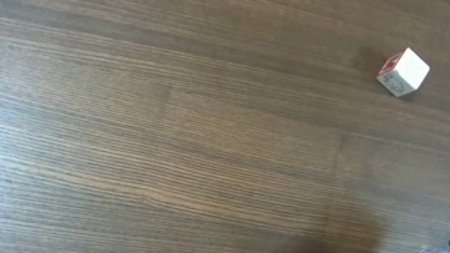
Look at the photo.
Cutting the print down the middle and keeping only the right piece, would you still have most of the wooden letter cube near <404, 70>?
yes
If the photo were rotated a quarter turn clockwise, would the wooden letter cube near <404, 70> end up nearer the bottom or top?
bottom
